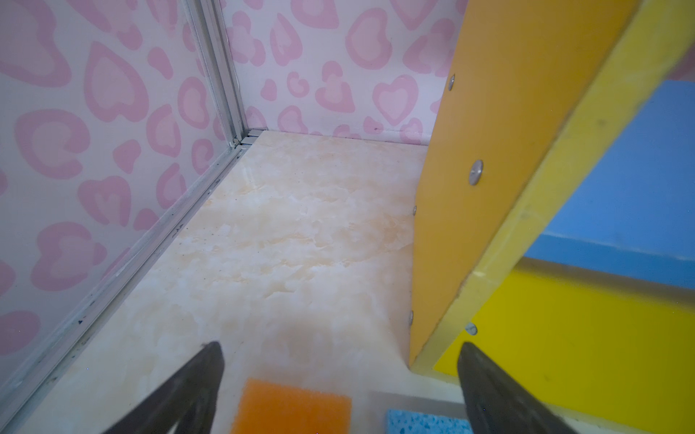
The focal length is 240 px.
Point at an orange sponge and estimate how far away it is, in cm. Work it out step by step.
Pixel: (276, 409)
Opposite edges: (239, 406), (350, 406)
Span in pixels = 350 - 239 = 111 px
Real span: about 6.8 cm
Distance = focal length * real span / span in pixels = 240 * 6.8 / 111 = 14.7 cm
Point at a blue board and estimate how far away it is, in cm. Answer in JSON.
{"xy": [621, 229], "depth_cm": 8.0}
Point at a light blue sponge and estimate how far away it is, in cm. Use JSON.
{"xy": [401, 418], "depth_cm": 14.8}
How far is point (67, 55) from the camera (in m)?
0.228
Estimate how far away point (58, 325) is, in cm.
24.0
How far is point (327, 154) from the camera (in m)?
0.390
